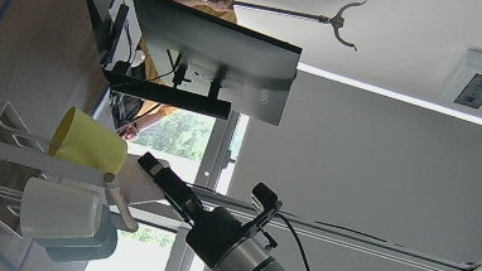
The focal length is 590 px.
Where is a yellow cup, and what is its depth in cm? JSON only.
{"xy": [82, 140], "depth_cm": 72.9}
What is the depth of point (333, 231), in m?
1.444
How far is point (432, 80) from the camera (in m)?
2.807
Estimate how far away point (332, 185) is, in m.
2.836
